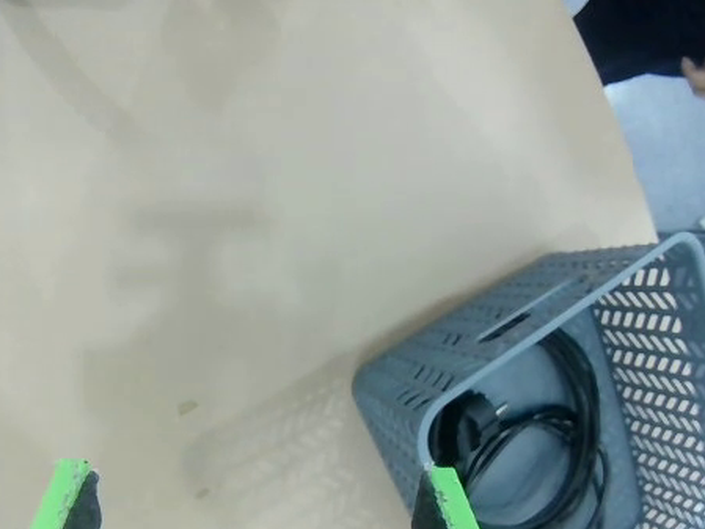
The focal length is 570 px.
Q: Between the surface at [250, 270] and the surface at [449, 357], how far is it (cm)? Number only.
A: 13.2
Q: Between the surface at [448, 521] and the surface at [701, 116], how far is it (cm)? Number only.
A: 209.0
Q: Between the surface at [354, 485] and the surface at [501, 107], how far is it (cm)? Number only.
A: 29.2
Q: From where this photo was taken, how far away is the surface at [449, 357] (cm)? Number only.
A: 30.7
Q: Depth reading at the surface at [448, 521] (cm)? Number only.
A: 10.4
